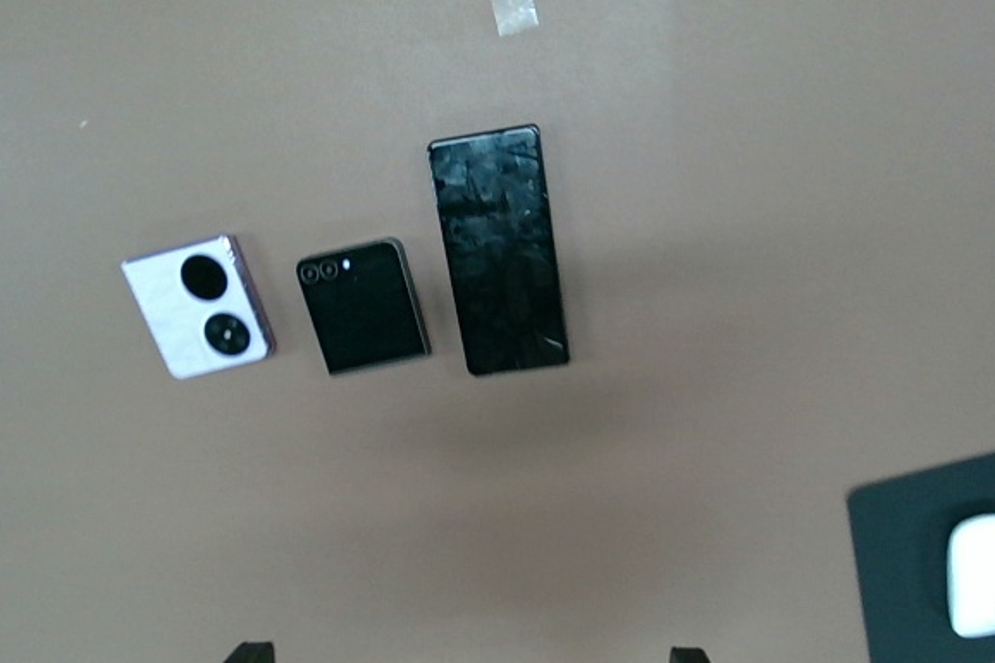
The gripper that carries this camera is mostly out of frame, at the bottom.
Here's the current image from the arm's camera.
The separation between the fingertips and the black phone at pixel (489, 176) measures 33.0 centimeters.
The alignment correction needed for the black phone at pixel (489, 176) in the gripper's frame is 0.7 centimeters to the left and 18.5 centimeters up.
